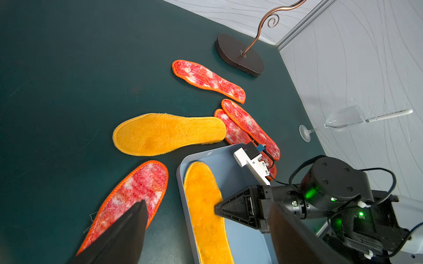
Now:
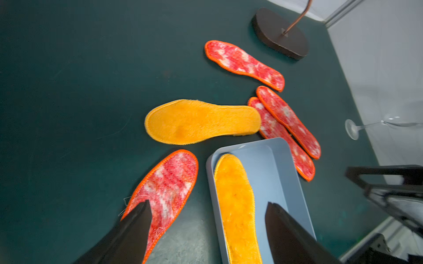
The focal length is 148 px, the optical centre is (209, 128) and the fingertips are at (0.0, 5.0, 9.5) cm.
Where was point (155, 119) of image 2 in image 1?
[124, 133]
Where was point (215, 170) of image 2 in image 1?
[185, 178]
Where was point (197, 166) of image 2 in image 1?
[167, 175]
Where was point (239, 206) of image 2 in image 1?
[208, 210]
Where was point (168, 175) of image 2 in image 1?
[138, 186]
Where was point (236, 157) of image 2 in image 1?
[205, 164]
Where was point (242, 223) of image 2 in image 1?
[212, 226]
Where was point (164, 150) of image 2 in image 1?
[132, 162]
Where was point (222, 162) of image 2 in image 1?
[191, 170]
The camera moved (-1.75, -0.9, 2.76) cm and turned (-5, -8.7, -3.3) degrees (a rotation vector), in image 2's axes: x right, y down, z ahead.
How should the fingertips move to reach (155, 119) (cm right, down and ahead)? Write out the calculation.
In image 1: (124, 133)
Lens distortion: small
With the camera's turn undone = (124, 133) rotated by (5, 8.7, 3.3) degrees = (152, 116)
Parallax in x = 152 - 155 = -3 px, too small to triangulate
Depth ~ 25.0 cm
Right of the camera ~ -9.0 cm
Down from the camera ~ -1.3 cm
Offset = (right, down, depth) - fingertips = (-9.0, -1.3, 25.0) - (0.0, 5.0, 9.5) = (-9.0, -6.3, 15.5) cm
Would the fingertips close on that exact spot? no
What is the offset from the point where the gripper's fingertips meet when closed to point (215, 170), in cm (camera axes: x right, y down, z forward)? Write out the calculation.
In image 1: (185, 178)
Lens distortion: small
With the camera's turn undone = (185, 178) rotated by (5, 8.7, 3.3) degrees = (206, 163)
Parallax in x = 206 - 215 = -9 px, too small to triangulate
Depth ~ 26.8 cm
Right of the camera ~ 1.2 cm
Down from the camera ~ 7.2 cm
Offset = (right, down, depth) - fingertips = (1.2, 7.2, 26.8) - (0.0, 5.0, 9.5) = (1.2, 2.2, 17.3) cm
Would the fingertips close on that exact spot? no
